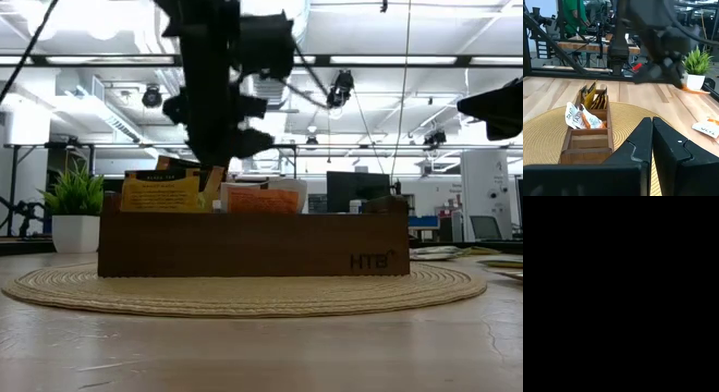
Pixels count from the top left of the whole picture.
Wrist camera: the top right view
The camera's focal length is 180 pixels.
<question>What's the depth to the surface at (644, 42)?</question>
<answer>346 mm</answer>
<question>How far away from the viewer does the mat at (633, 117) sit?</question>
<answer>470 mm</answer>
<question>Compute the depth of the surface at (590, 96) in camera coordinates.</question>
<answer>434 mm</answer>
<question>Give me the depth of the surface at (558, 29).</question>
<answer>2213 mm</answer>
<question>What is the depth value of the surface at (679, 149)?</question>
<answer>65 mm</answer>
